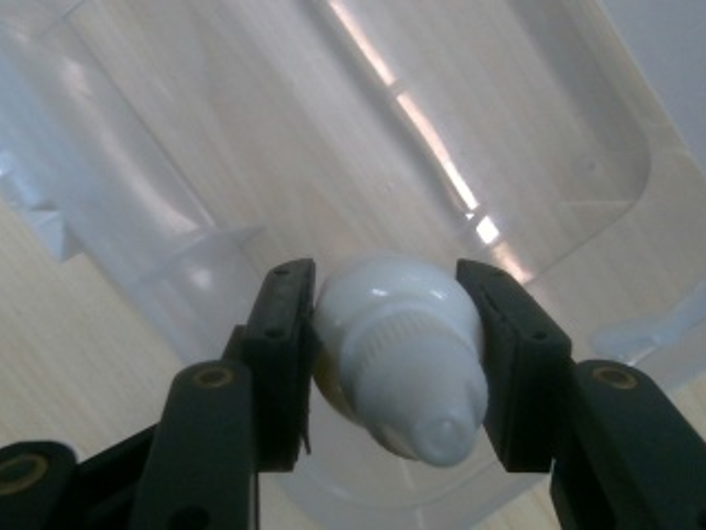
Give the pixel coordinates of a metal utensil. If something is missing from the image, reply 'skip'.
skip
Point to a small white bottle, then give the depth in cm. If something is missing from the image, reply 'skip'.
x=400, y=358, 7.0 cm
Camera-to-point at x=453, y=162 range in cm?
21.5 cm
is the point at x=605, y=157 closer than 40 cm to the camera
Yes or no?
Yes
